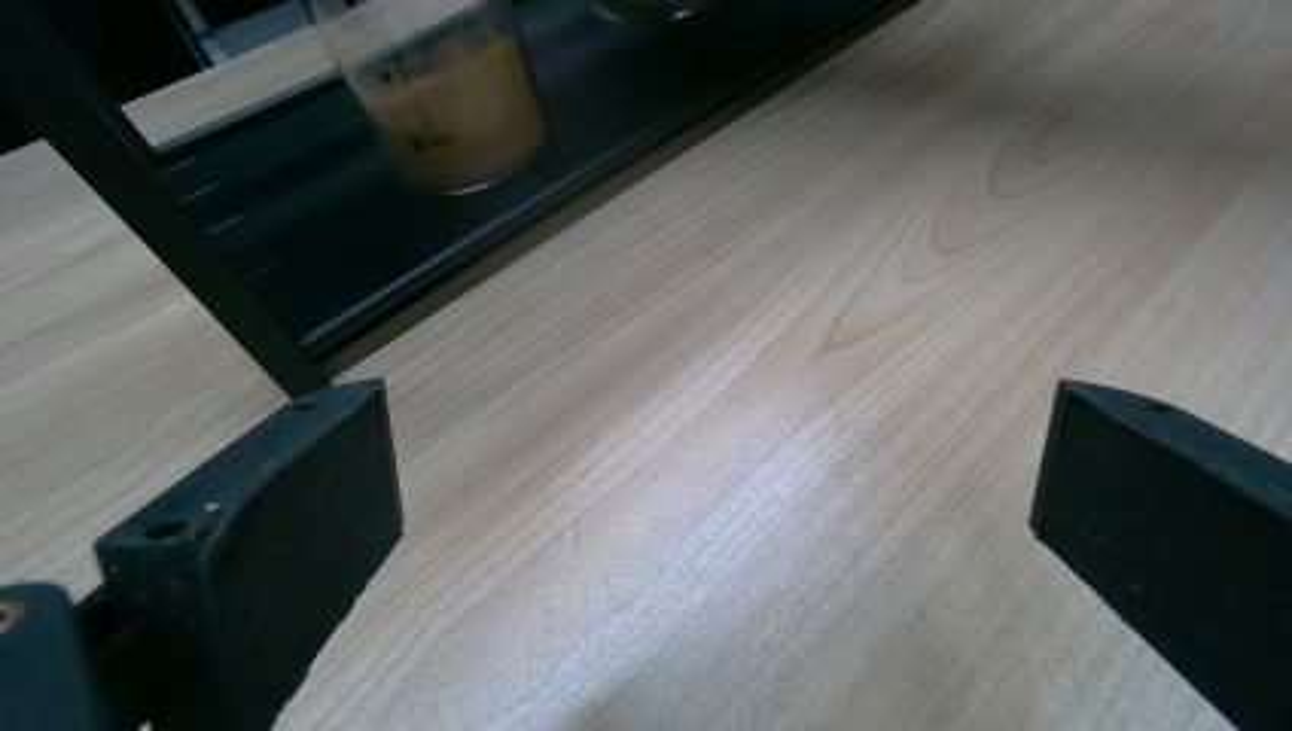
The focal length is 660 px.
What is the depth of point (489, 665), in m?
0.103
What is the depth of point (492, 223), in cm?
17.4
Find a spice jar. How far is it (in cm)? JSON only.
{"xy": [449, 92], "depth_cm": 17.2}
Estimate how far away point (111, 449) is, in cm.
15.8
